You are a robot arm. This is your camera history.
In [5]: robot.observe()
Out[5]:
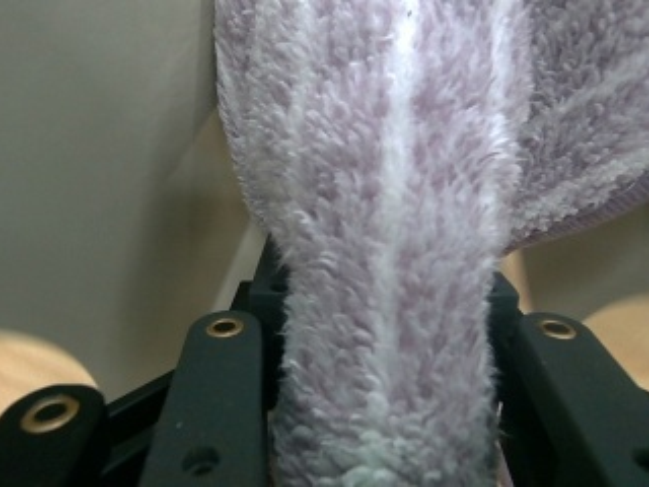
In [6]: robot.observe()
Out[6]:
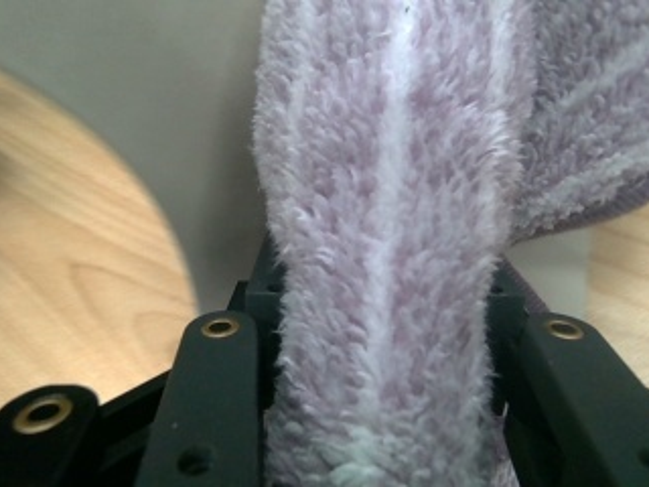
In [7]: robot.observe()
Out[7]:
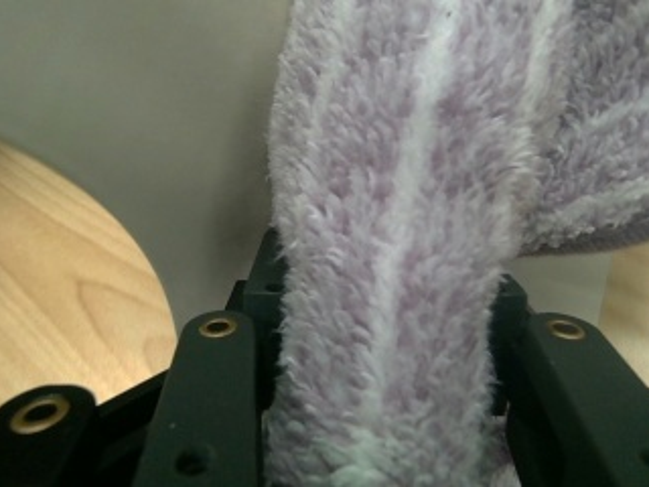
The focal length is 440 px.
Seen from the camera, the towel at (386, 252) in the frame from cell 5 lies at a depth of 6.9 cm.
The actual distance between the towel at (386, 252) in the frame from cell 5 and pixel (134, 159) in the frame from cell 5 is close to 14.8 cm.
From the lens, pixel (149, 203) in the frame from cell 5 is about 17.1 cm away.
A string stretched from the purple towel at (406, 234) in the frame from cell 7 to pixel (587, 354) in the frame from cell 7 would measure 3.2 cm.
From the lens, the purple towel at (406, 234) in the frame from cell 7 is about 7.1 cm away.
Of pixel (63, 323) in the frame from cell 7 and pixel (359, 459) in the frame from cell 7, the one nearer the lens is pixel (359, 459) in the frame from cell 7.
